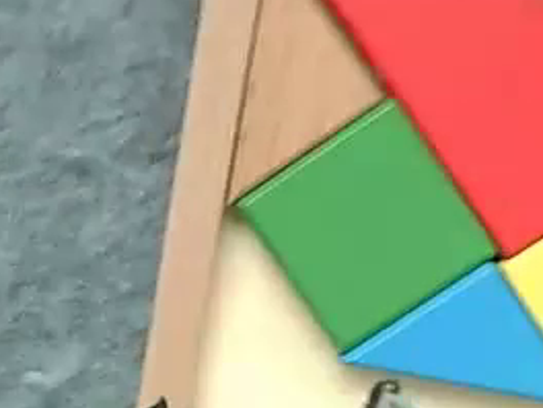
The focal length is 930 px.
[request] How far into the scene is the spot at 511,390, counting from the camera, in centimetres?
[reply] Somewhere near 17.5 cm.
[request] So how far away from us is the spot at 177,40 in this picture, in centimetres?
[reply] 18.4 cm, roughly.
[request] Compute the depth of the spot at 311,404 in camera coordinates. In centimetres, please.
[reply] Depth: 18.3 cm.
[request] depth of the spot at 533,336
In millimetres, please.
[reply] I'd say 174 mm.
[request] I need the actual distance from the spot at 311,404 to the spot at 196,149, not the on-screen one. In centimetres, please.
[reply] The distance is about 5.5 cm.
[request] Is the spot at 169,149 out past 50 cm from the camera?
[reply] nope
